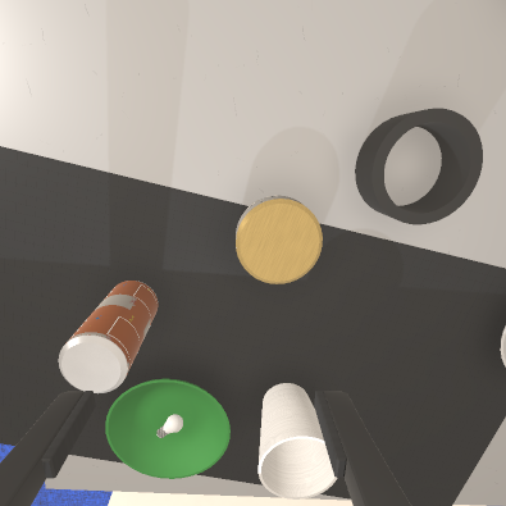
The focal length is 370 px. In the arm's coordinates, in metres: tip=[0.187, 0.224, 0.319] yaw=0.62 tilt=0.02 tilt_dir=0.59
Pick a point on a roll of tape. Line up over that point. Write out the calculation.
Roll of tape: at (451, 173)
Where the gripper would land: (225, 221)
Gap right in the image ≈ 0.216 m
Gap up in the image ≈ 0.049 m
Image right, in the arm's axes = (cos(yaw), sin(yaw)) = (cos(0.62), sin(0.62)) = (0.814, 0.581)
Image up, in the arm's axes = (-sin(yaw), cos(yaw)) = (-0.581, 0.814)
Move = gap right · image right + gap up · image up = 0.216 · (0.814, 0.581) + 0.049 · (-0.581, 0.814) = (0.147, 0.165) m
Goal = tip + move = (0.187, 0.224) + (0.147, 0.165) = (0.334, 0.389) m
Length of the move = √(0.147² + 0.165²) = 0.221 m
Already lined up (within 0.02 m)? 0.221 ≥ 0.02, so no
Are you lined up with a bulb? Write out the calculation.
Bulb: at (171, 425)
Where the gripper would land: (225, 221)
Gap right in the image ≈ -0.068 m
Gap up in the image ≈ -0.241 m
Image right, in the arm's axes = (cos(yaw), sin(yaw)) = (cos(0.62), sin(0.62)) = (0.814, 0.581)
Image up, in the arm's axes = (-sin(yaw), cos(yaw)) = (-0.581, 0.814)
Move = gap right · image right + gap up · image up = -0.068 · (0.814, 0.581) + (-0.241) · (-0.581, 0.814) = (0.085, -0.236) m
Goal = tip + move = (0.187, 0.224) + (0.085, -0.236) = (0.272, -0.012) m
Length of the move = √(0.085² + (-0.236)²) = 0.251 m
Lined up (within 0.02 m)? 0.251 ≥ 0.02, so no
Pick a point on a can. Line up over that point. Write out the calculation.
Can: at (278, 240)
Where the gripper would land: (225, 221)
Gap right in the image ≈ 0.052 m
Gap up in the image ≈ -0.012 m
Image right, in the arm's axes = (cos(yaw), sin(yaw)) = (cos(0.62), sin(0.62)) = (0.814, 0.581)
Image up, in the arm's axes = (-sin(yaw), cos(yaw)) = (-0.581, 0.814)
Move = gap right · image right + gap up · image up = 0.052 · (0.814, 0.581) + (-0.012) · (-0.581, 0.814) = (0.049, 0.020) m
Goal = tip + move = (0.187, 0.224) + (0.049, 0.020) = (0.236, 0.244) m
Length of the move = √(0.049² + 0.020²) = 0.053 m
Already lined up (within 0.02 m)? 0.053 ≥ 0.02, so no
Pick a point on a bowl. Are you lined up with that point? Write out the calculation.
Bowl: at (169, 450)
Where the gripper would land: (225, 221)
Gap right in the image ≈ -0.075 m
Gap up in the image ≈ -0.293 m
Image right, in the arm's axes = (cos(yaw), sin(yaw)) = (cos(0.62), sin(0.62)) = (0.814, 0.581)
Image up, in the arm's axes = (-sin(yaw), cos(yaw)) = (-0.581, 0.814)
Move = gap right · image right + gap up · image up = -0.075 · (0.814, 0.581) + (-0.293) · (-0.581, 0.814) = (0.109, -0.282) m
Goal = tip + move = (0.187, 0.224) + (0.109, -0.282) = (0.296, -0.058) m
Length of the move = √(0.109² + (-0.282)²) = 0.302 m
Lined up (within 0.02 m)? 0.302 ≥ 0.02, so no
